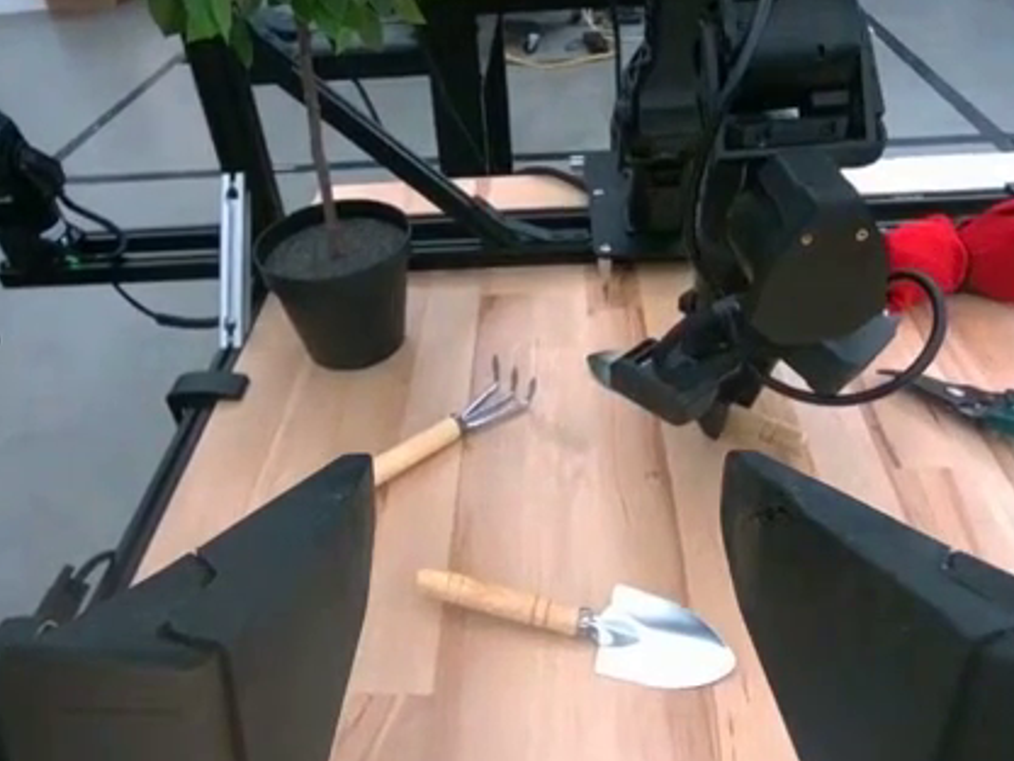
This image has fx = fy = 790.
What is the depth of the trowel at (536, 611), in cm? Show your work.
Real span: about 17.1 cm
Edges: (418, 582), (734, 661)
Span in the image = sqrt((734 - 418)^2 + (661 - 582)^2) = 326 px
Depth = focal length * real span / span in the image = 790 * 17.1 / 326 = 41.4 cm
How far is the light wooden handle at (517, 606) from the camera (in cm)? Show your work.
Real span: about 9.1 cm
Edges: (416, 578), (578, 623)
Span in the image = sqrt((578 - 416)^2 + (623 - 578)^2) = 168 px
Depth = focal length * real span / span in the image = 790 * 9.1 / 168 = 42.8 cm
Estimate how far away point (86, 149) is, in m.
3.34
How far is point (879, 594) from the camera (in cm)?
7.2
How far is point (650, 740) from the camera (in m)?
0.38
